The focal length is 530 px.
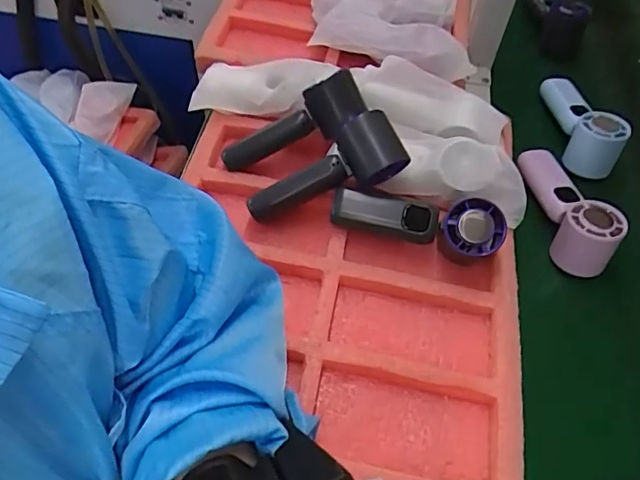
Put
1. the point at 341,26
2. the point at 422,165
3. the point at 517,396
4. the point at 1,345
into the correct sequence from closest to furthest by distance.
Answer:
the point at 1,345, the point at 517,396, the point at 422,165, the point at 341,26

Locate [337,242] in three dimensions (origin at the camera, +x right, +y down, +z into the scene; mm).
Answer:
(16, 3, 482)

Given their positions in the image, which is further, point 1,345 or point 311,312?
point 311,312

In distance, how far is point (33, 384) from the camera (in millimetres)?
236

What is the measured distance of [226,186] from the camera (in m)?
0.523

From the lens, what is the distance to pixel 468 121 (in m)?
0.511

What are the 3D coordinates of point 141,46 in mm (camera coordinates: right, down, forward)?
(-272, -295, 802)

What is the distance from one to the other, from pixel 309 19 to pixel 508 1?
244 millimetres

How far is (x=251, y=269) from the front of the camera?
0.380 m

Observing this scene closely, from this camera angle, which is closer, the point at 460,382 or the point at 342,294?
the point at 460,382

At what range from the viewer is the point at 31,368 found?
230mm

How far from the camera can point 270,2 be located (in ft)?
2.220

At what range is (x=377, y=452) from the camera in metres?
0.401

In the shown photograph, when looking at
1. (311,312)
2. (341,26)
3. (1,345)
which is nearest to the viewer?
(1,345)

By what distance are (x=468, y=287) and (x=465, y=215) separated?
65mm

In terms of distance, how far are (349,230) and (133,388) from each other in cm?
23.6

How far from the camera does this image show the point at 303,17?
0.673 m

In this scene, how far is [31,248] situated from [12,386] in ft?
0.200

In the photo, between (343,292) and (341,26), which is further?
(341,26)

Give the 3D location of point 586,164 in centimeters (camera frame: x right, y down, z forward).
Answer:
(27.9, -7.9, 55.2)

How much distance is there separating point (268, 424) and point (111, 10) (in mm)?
790

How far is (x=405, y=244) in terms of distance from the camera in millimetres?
485

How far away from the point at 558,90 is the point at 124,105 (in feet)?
2.050
